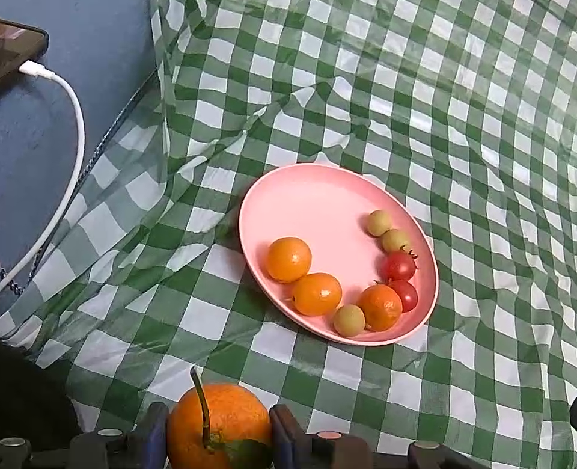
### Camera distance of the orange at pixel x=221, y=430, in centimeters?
11.8 cm

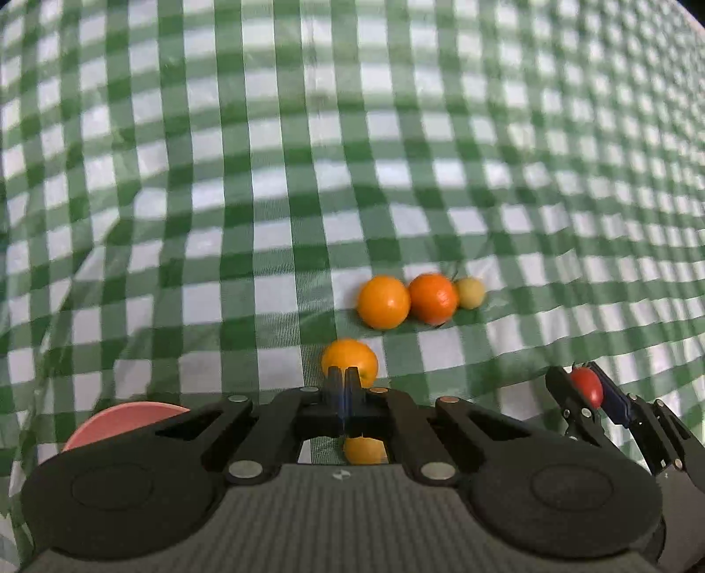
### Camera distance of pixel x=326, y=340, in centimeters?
23.8 cm

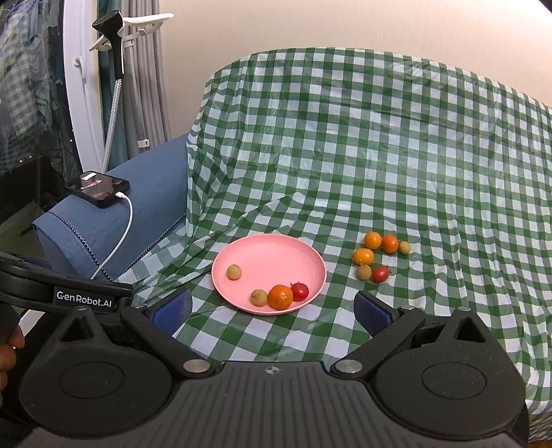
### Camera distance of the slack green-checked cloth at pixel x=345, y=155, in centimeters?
68.3 cm

